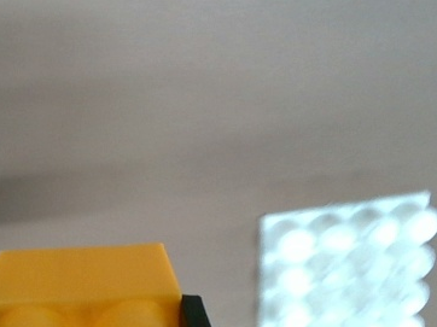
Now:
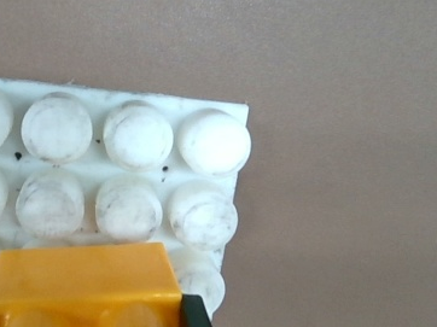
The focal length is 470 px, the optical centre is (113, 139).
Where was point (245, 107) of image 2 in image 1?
[425, 194]
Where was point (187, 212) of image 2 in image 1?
[406, 262]
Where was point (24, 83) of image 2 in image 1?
[305, 211]
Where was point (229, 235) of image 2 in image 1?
[430, 268]
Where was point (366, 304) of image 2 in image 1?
out of view
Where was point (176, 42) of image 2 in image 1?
[384, 169]
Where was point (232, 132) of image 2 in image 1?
[429, 218]
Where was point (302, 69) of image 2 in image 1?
out of view
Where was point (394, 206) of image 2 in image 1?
out of view
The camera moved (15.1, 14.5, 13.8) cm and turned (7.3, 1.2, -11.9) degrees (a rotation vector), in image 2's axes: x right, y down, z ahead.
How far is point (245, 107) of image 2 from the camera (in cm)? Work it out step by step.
In image 1: (425, 194)
Lens distortion: small
Without the rotation = (425, 194) rotated by (-7.3, -1.2, 11.9) degrees = (396, 318)
Shift in y = 318 - 107 = 211 px
Pixels from centre = 318 - 139 = 179 px
Depth = (focal length * move down - pixels from centre * move ahead) / shift = (470 * 14.5 - 179 * 13.8) / 211 = (6815 - 2470.2) / 211 = 4344.8 / 211 = 20.6 cm
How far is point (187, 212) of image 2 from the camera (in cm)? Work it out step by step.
In image 1: (406, 262)
Lens distortion: small
Without the rotation = (406, 262) rotated by (-7.3, -1.2, 11.9) degrees = (368, 386)
Shift in x = 368 - 187 = 181 px
Pixels from centre = 368 - 113 = 255 px
Depth = (focal length * move right - pixels from centre * move ahead) / shift = (470 * 15.1 - 255 * 13.8) / 181 = (7097 - 3519) / 181 = 3578 / 181 = 19.8 cm
